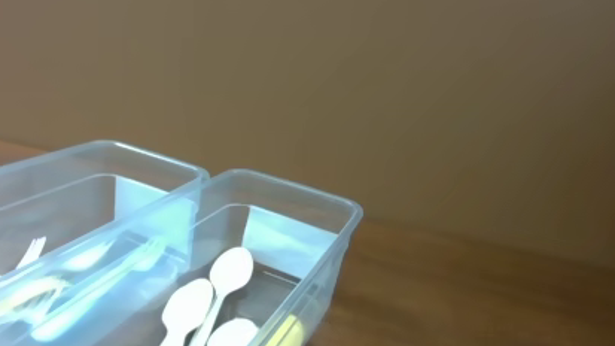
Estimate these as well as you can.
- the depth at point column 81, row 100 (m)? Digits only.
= 0.647
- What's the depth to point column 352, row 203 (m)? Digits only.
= 0.416
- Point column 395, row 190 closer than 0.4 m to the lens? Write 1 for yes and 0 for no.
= 0
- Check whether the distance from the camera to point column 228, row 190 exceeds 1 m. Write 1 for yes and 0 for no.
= 0
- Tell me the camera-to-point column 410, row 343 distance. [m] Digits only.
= 0.405
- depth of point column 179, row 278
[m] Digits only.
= 0.430
